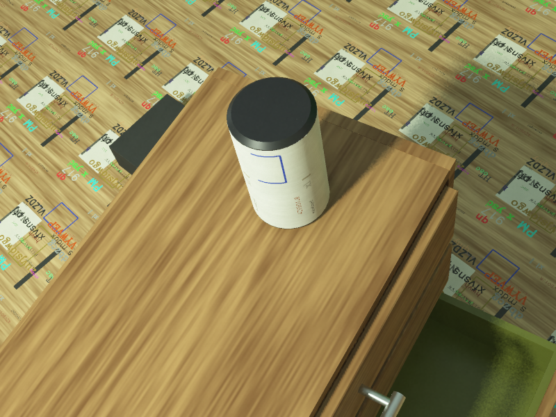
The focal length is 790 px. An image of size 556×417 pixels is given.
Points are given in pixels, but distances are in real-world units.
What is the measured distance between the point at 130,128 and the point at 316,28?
0.39 metres

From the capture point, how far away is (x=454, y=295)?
1.13 metres

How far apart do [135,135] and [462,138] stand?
0.53m

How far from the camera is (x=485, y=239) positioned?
117.2cm

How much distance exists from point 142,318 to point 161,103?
0.74 meters

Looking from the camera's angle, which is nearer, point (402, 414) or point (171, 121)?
point (402, 414)

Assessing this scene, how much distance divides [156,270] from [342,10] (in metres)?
0.92

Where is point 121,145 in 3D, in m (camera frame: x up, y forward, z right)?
(0.102, 1.283, -0.255)

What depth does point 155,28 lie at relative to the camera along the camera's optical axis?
1.49 m

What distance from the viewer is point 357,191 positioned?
2.174ft

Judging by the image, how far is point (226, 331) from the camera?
61.4cm

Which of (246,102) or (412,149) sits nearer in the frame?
(246,102)

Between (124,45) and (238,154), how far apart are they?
96.7 cm

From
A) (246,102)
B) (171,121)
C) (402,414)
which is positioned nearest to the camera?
(246,102)

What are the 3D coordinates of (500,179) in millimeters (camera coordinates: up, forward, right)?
(45, 1221, 345)

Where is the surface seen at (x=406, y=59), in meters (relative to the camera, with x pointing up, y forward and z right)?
(0.259, 1.368, 0.223)

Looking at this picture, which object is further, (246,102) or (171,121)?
(171,121)

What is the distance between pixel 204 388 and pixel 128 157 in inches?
28.90

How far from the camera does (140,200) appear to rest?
688 mm

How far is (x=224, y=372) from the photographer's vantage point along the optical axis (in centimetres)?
59.7

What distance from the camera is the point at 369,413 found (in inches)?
28.26

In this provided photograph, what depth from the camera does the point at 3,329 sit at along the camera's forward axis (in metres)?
1.21

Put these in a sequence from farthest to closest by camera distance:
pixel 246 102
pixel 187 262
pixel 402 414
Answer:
1. pixel 402 414
2. pixel 187 262
3. pixel 246 102
